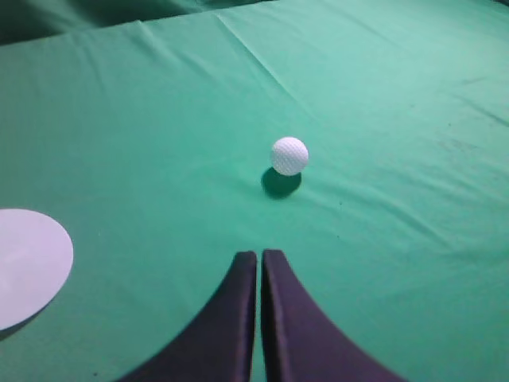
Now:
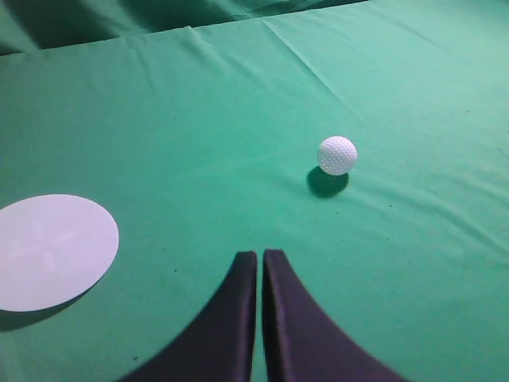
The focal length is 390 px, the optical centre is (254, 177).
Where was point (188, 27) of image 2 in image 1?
[138, 21]
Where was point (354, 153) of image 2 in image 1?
[305, 154]
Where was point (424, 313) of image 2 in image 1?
[371, 306]
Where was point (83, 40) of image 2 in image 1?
[25, 37]
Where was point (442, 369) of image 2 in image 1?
[388, 359]
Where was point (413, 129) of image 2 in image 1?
[362, 125]
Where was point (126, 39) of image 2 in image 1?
[72, 35]
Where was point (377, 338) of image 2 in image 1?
hidden
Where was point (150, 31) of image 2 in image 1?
[98, 26]
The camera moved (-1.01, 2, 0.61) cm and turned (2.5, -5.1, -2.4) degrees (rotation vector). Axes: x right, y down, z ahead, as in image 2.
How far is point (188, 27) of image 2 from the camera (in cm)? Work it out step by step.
Same point in image 1: (138, 21)
Lens distortion: small
Corrected for the turn = (138, 21) rotated by (-2.5, 5.1, 2.4) degrees = (182, 40)
Disparity in y = 40 - 27 = 13 px
Pixels from centre = 40 - 177 = -137 px
Depth = (focal length · move down - pixels from centre · move ahead) / disparity = (390 · 2 - (-137) · 0.61) / 13 = (780 - (-83.57)) / 13 = 863.57 / 13 = 66.4 cm
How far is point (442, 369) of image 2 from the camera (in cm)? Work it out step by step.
Same point in image 1: (388, 359)
Lens distortion: small
Corrected for the turn = (388, 359) rotated by (-2.5, 5.1, 2.4) degrees = (423, 394)
Disparity in y = 394 - 369 = 25 px
Pixels from centre = 394 - 177 = 217 px
Depth = (focal length · move down - pixels from centre · move ahead) / disparity = (390 · 2 - 217 · 0.61) / 25 = (780 - 132.37) / 25 = 647.63 / 25 = 25.9 cm
